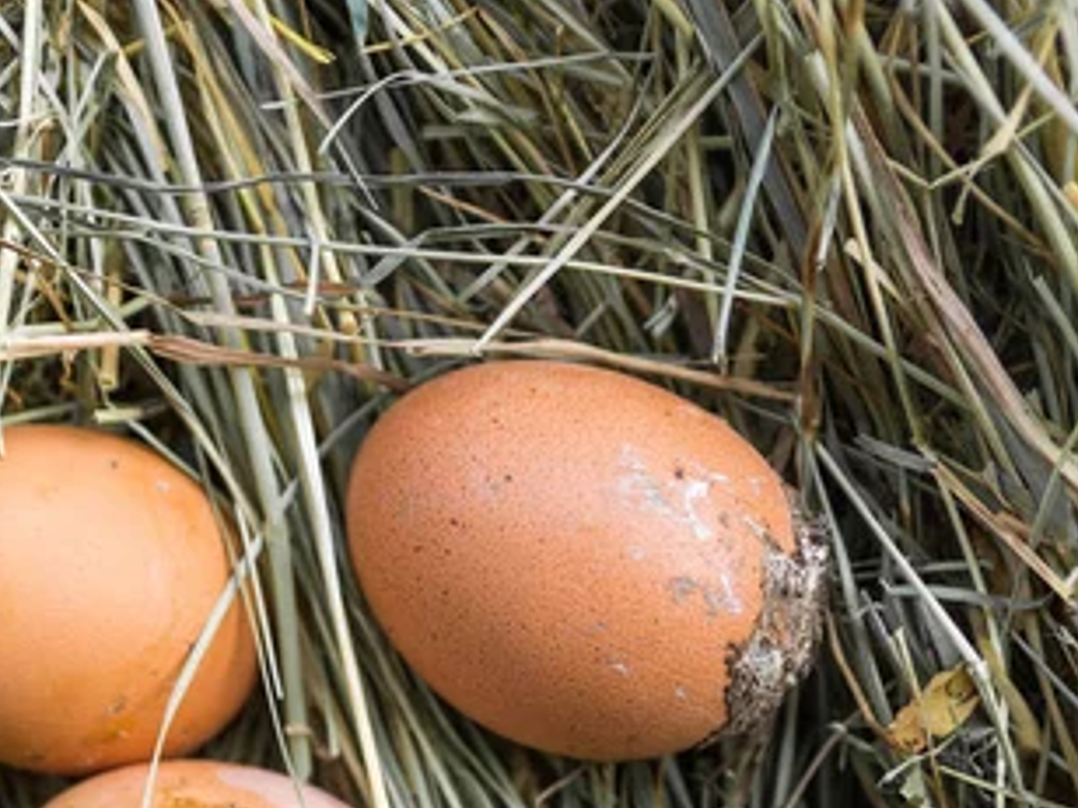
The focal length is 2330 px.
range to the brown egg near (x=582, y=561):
26.5 centimetres
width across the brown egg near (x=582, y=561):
4.4 centimetres
